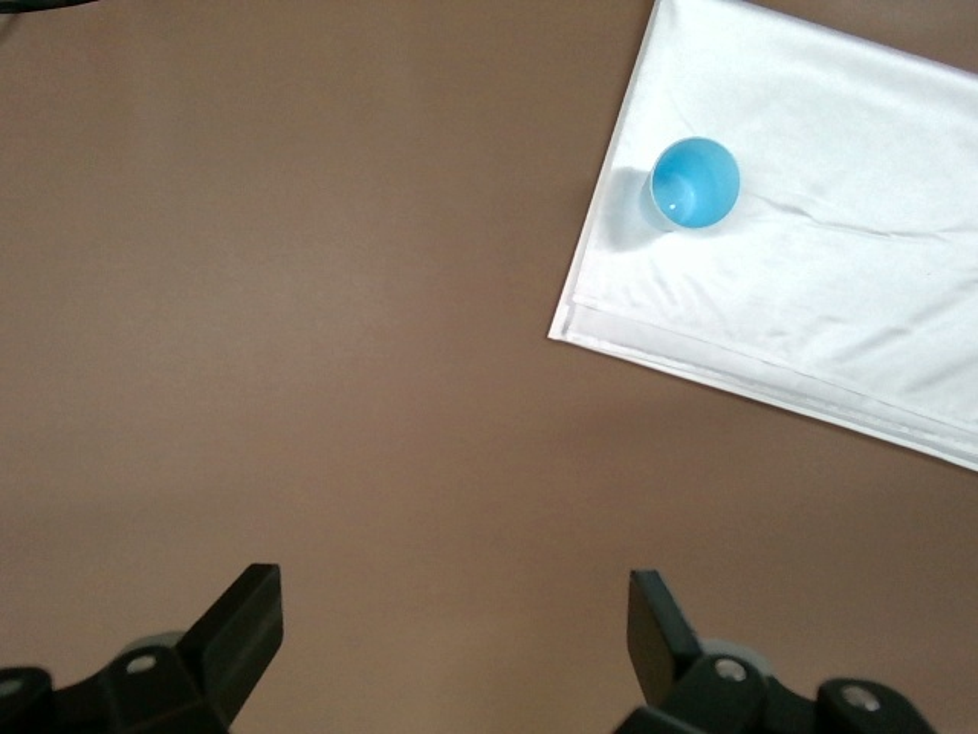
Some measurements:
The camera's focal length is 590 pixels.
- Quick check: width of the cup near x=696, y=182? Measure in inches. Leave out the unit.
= 3.1
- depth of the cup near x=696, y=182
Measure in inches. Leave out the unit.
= 22.2
